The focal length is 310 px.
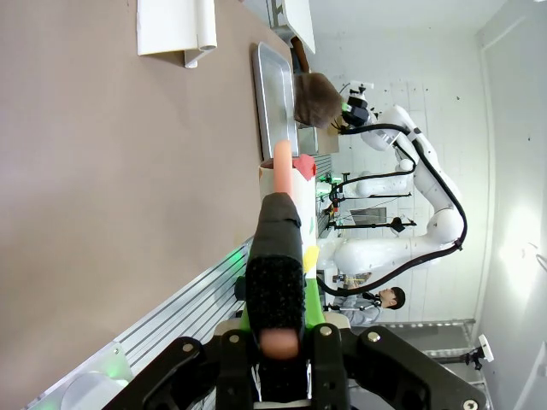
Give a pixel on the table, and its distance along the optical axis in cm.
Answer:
(102,171), 31.4 cm

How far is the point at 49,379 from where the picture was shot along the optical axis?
22.0cm

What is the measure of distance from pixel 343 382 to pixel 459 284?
450.4 cm

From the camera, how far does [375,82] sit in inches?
140.78

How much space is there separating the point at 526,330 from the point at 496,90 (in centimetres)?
272.6

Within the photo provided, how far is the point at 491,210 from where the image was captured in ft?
11.063

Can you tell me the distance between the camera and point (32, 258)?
0.734 feet

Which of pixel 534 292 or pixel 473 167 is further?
pixel 473 167

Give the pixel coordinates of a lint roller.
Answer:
(282,174)

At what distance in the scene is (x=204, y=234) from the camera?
53.1 cm

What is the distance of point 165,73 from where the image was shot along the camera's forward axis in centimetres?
41.2

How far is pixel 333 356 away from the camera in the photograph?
94 millimetres

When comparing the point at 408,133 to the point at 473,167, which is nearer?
the point at 408,133

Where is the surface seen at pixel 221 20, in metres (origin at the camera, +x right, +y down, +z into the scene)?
(-0.125, -0.436, 0.567)

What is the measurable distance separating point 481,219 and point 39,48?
4345 mm

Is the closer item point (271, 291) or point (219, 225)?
point (271, 291)

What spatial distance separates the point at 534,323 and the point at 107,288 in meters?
3.419

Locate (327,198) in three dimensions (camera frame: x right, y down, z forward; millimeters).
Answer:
(384, -178, 2420)

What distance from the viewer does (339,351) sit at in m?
0.096
